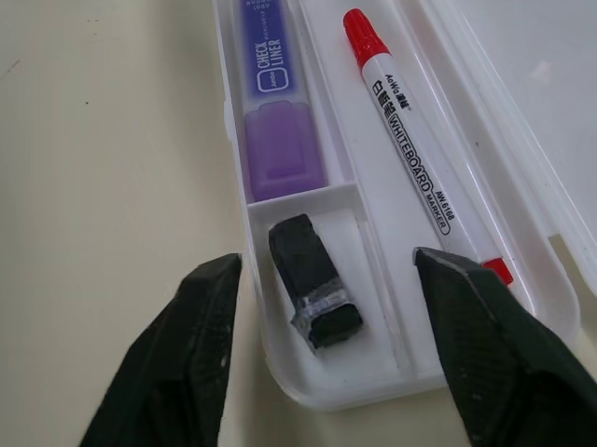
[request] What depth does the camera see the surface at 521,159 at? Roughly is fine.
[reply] About 132 millimeters
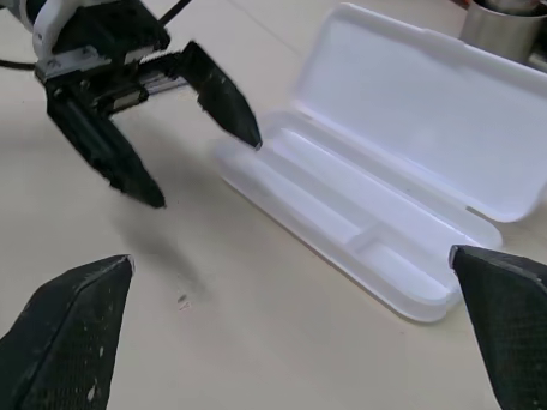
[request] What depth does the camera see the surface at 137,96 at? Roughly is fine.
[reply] About 266 millimeters
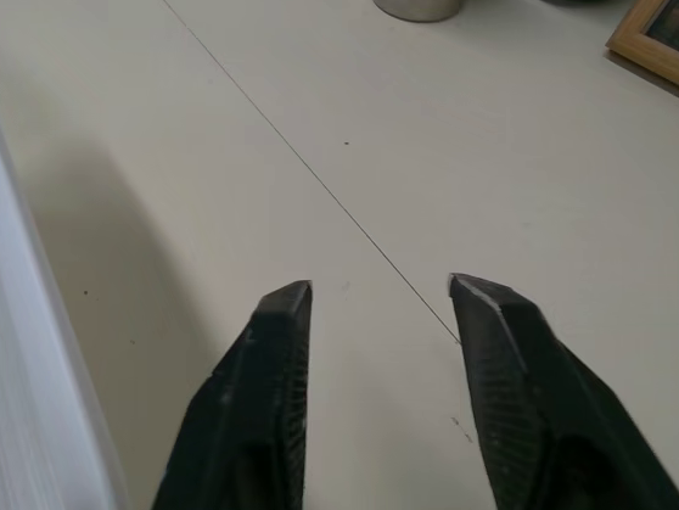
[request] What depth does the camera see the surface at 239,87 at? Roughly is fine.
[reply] About 290 millimeters
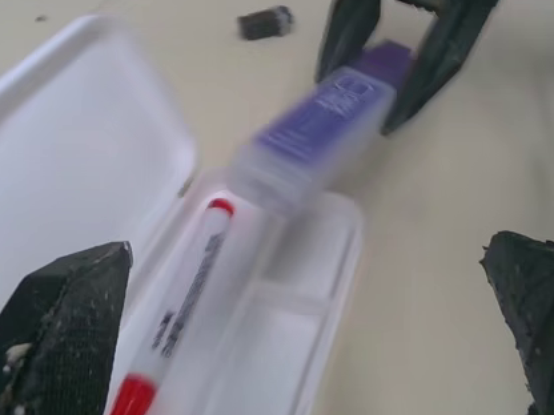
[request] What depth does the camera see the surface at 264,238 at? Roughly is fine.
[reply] About 258 millimeters
